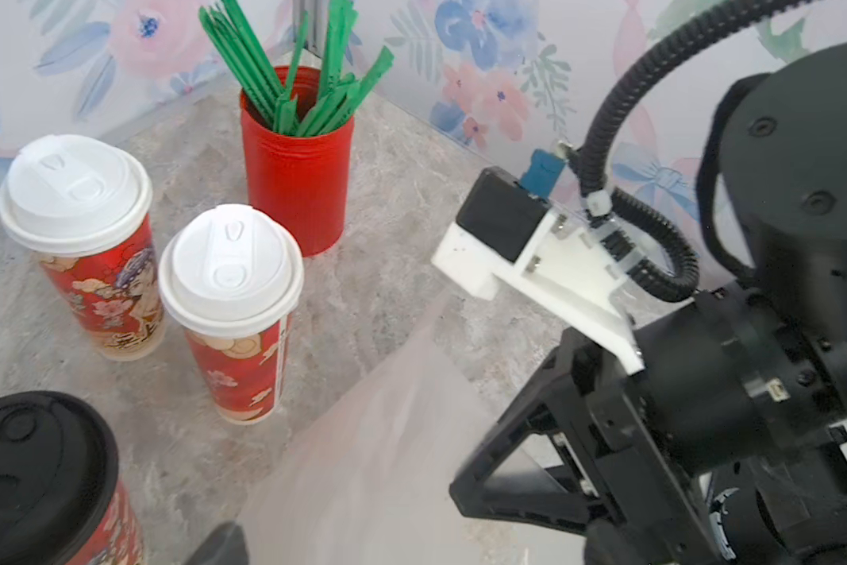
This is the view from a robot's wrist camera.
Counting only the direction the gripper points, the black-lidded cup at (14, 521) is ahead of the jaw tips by 9 cm.
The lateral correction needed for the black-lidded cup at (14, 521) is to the left.
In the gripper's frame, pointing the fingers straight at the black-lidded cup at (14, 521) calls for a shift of 18 cm to the left and 12 cm down.
